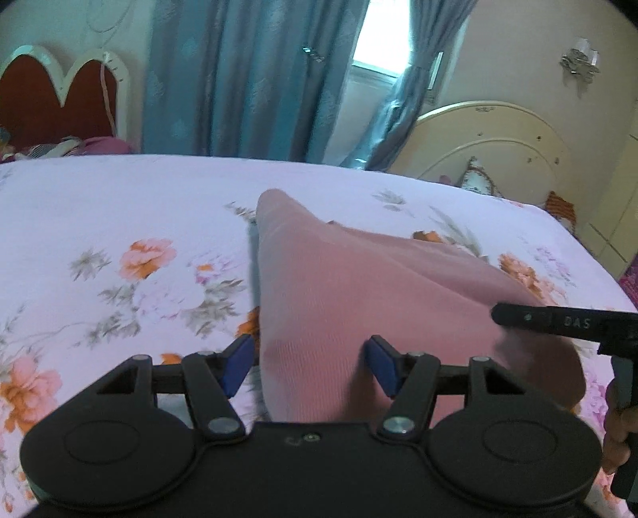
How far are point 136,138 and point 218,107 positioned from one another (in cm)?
40.2

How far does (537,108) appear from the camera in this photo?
112.6cm

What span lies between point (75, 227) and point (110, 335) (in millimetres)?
168

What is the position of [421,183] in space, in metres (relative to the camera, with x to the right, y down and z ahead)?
(0.225, -0.171, 0.543)

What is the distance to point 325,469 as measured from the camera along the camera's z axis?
0.157 feet

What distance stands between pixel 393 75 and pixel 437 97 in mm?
273

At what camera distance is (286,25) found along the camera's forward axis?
33.27 inches

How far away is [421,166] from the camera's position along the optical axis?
52.41 inches

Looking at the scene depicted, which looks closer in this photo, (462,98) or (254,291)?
(254,291)

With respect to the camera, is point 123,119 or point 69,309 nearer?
point 69,309

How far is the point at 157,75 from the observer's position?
864 mm

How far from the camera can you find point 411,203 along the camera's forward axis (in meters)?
0.46

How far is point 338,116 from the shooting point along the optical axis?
1.17 m

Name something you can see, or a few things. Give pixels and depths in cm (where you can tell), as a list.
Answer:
- cream headboard (498, 147): 125.6 cm
- red heart-shaped headboard (60, 95)
- small pink knit garment (351, 287)
- floral bedsheet (119, 207): 29.3 cm

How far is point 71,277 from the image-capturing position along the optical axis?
0.661 ft

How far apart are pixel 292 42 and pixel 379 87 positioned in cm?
45.6

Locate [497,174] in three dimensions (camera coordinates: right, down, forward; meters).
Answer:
(1.066, -0.529, 1.355)

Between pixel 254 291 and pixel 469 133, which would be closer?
pixel 254 291
